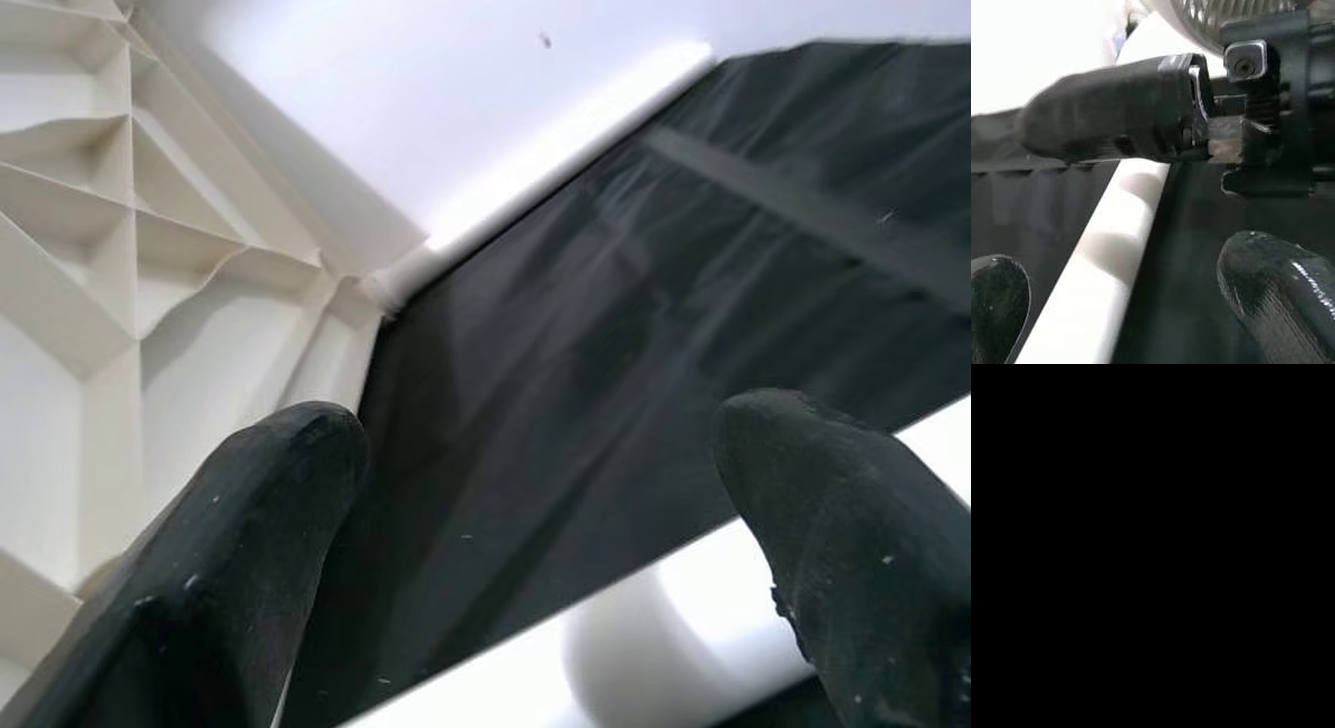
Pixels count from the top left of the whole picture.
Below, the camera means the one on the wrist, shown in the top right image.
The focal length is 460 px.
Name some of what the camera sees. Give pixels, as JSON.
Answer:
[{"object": "leg", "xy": [1096, 273]}]

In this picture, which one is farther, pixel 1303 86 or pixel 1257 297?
pixel 1303 86

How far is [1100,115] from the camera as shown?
5.58 inches

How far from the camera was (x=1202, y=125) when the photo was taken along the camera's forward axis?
0.430ft

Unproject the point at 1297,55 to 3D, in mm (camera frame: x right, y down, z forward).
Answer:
(38, -33, 124)

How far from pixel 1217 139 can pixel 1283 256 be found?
0.185 feet

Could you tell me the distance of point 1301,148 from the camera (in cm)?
12.7

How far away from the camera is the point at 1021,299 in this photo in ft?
0.32

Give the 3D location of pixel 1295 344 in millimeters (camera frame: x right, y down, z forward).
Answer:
(22, 26, 75)

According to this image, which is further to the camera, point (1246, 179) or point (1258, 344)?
point (1246, 179)

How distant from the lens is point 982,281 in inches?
3.15

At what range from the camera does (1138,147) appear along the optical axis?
14.1cm

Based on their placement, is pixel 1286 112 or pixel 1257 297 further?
pixel 1286 112

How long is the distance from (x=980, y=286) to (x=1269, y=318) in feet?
0.17

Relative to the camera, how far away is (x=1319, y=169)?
5.08 inches

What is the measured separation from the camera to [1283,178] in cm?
13.4

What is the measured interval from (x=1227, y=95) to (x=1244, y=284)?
6.2cm
